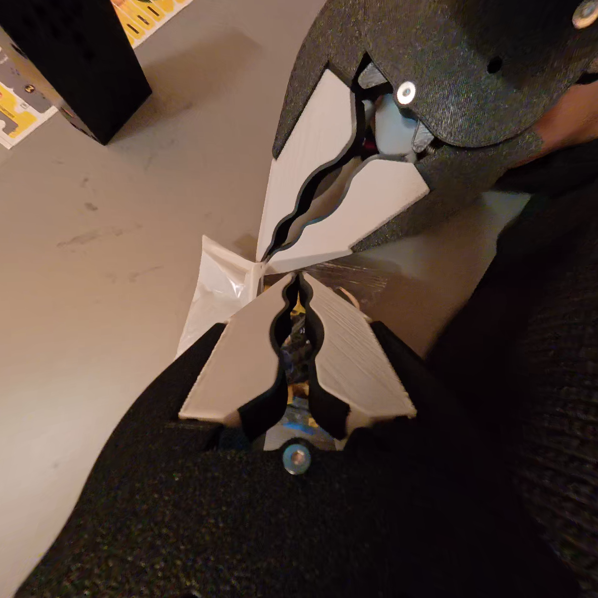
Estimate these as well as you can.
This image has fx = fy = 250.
From the lens, the spot at (x=103, y=97) is about 6.3 in away.
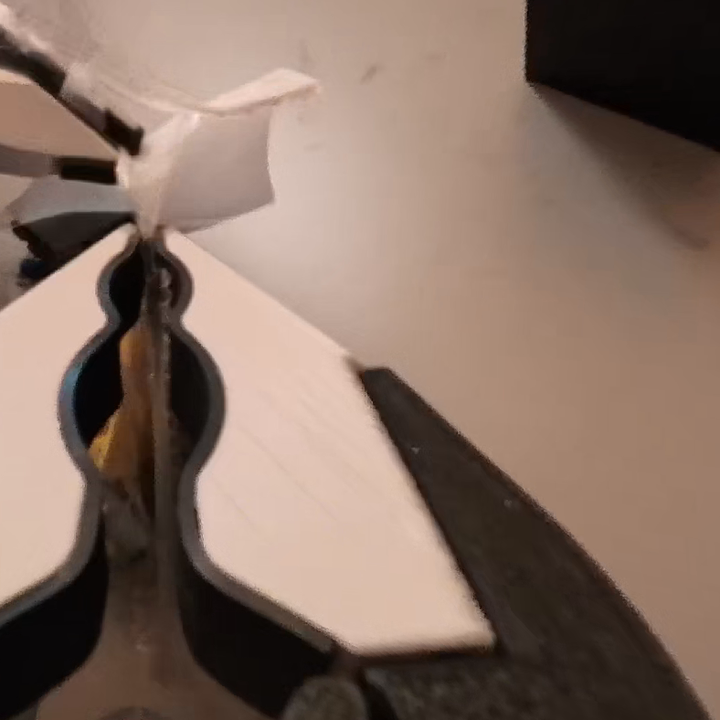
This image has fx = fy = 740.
From the lens, the spot at (x=657, y=566) is about 6.6 in away.
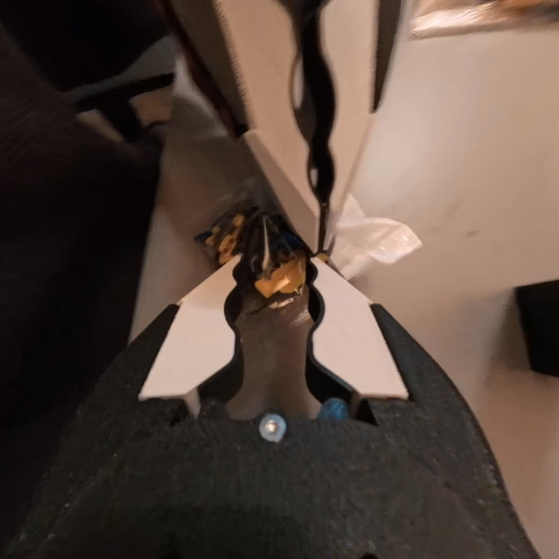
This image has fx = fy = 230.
From the lens, the spot at (x=484, y=65) is about 7.8 in away.
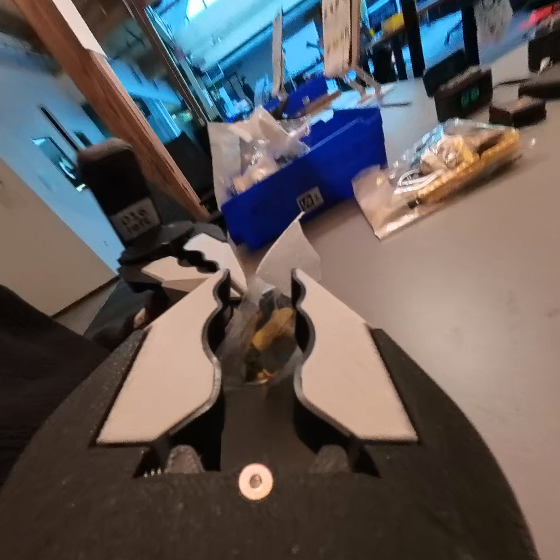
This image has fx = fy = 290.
From the lens, the spot at (x=325, y=33) is about 49.8 in away.
